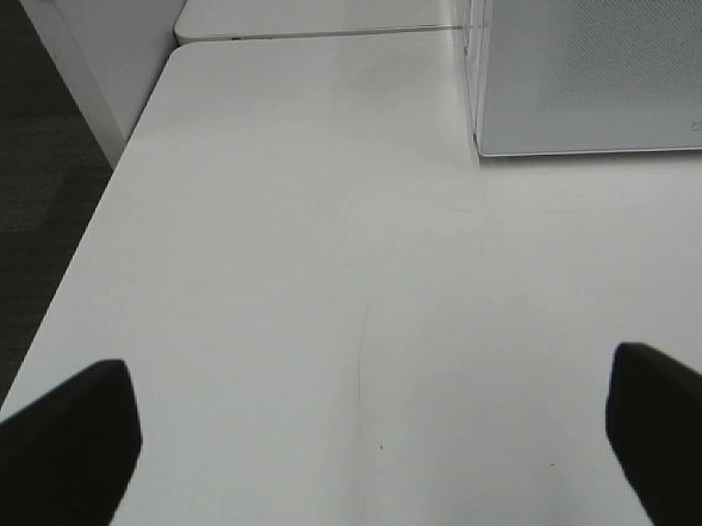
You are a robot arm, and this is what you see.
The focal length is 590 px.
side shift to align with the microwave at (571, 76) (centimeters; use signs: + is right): +15.9
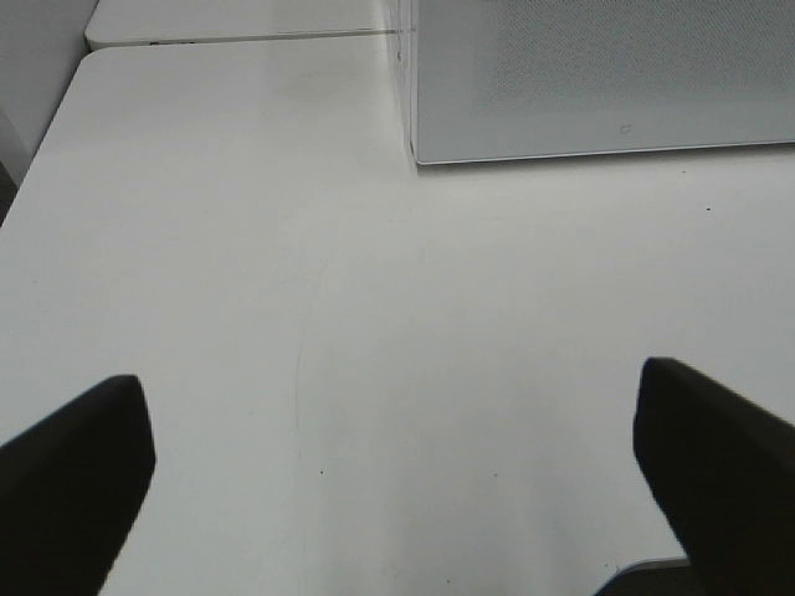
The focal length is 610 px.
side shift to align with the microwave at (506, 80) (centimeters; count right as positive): +9.0
